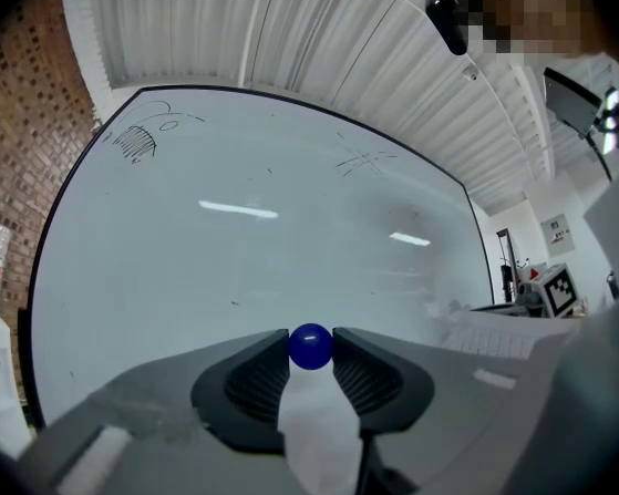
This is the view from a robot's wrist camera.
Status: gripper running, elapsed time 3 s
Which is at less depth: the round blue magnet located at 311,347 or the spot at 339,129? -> round blue magnet located at 311,347
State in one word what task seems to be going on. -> Holding
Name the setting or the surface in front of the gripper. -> The gripper is indoors, facing a large whiteboard.
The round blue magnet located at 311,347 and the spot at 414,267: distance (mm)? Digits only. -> 294
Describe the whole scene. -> A black two-fingered gripper holds a small round blue object in front of a large whiteboard with a dark frame. The board has a few black scribbles near its top and reflections of the lights. A brick wall is on the left, a white corrugated ceiling is above, and a cube with a black-and-white marker pattern is on the right.
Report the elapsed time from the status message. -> 3 seconds
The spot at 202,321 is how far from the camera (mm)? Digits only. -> 156
